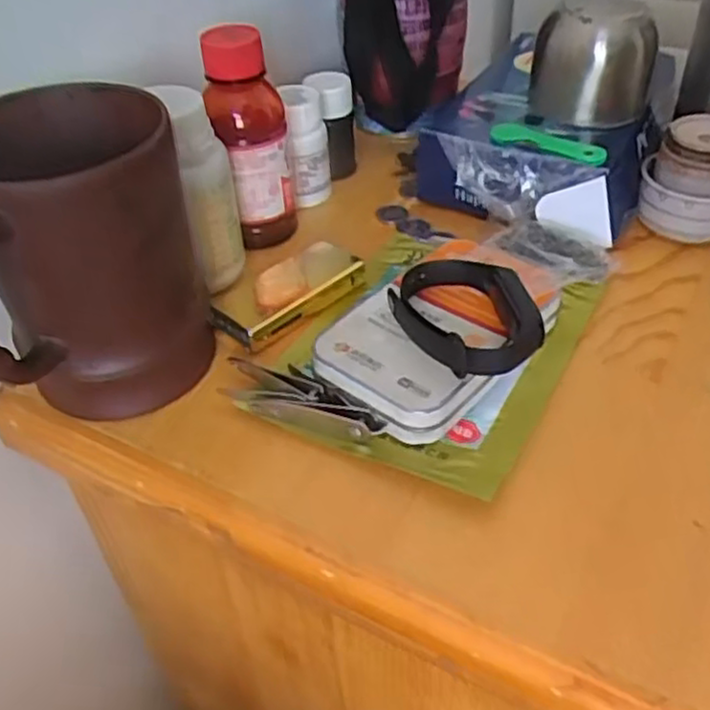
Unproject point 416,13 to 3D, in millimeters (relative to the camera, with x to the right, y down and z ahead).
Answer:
(36, -201, 437)

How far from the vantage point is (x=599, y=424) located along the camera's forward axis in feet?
0.974

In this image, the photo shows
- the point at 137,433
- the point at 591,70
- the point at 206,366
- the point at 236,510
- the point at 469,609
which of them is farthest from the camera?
the point at 591,70

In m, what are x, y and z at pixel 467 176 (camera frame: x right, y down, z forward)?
(0.060, -0.095, 0.396)

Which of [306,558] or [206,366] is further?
[206,366]

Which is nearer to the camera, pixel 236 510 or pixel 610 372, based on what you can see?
pixel 236 510

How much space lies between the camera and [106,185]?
24.6cm

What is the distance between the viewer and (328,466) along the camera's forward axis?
28.7cm

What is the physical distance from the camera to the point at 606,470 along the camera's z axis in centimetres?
27.9

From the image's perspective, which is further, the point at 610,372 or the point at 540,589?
the point at 610,372

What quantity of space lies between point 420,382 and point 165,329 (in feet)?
0.345

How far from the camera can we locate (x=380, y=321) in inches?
12.58

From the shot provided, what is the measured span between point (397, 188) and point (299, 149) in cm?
7.0

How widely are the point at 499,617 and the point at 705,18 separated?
342 millimetres

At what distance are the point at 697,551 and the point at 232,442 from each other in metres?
0.176

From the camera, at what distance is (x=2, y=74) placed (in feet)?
2.290

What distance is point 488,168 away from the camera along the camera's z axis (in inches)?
15.26

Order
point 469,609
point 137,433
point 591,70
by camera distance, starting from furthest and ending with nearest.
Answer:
point 591,70 > point 137,433 > point 469,609

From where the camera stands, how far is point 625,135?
1.301ft

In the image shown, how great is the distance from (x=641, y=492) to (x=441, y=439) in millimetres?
76

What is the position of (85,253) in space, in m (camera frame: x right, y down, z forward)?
(-0.094, -0.036, 0.258)

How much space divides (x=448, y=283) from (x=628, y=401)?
9.2 cm

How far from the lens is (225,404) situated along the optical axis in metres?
0.314
